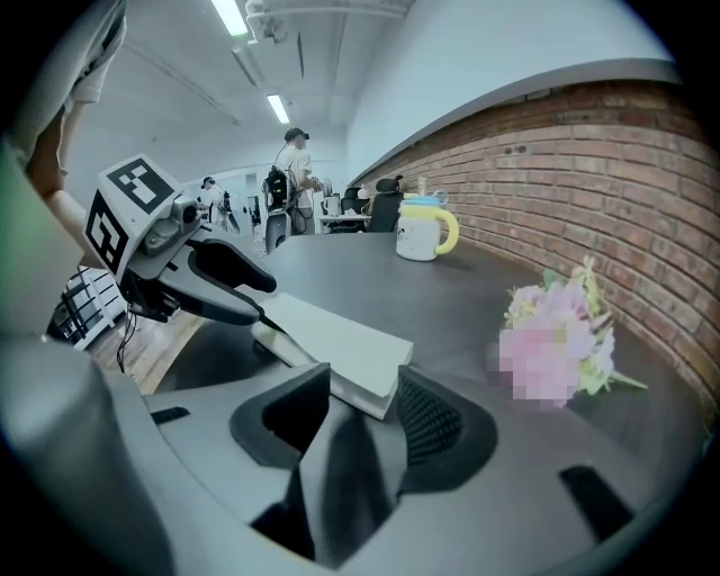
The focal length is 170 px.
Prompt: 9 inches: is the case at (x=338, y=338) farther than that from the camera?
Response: No.

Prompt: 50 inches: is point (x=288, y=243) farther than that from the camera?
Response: No.

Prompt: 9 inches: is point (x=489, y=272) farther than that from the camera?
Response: Yes.

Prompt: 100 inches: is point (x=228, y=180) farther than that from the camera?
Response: Yes.

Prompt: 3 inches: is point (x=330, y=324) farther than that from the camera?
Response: Yes.

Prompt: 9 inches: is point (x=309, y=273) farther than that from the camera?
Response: Yes.

